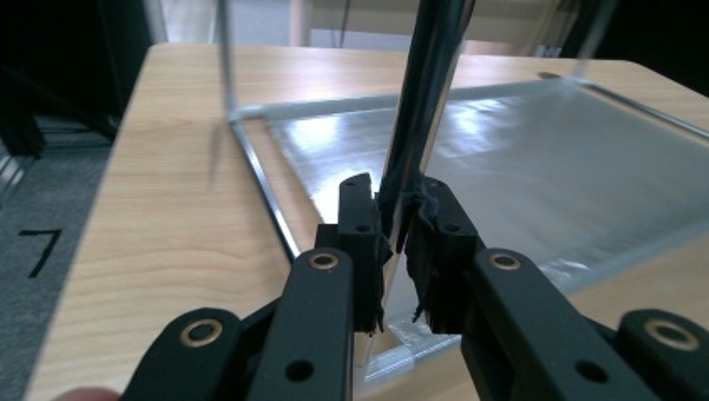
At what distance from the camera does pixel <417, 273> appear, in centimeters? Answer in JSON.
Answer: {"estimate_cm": 9.3}
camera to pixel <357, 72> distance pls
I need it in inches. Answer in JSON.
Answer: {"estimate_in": 17.7}
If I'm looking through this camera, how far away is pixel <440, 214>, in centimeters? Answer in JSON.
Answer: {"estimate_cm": 8.6}
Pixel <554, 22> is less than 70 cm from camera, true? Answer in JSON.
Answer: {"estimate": false}
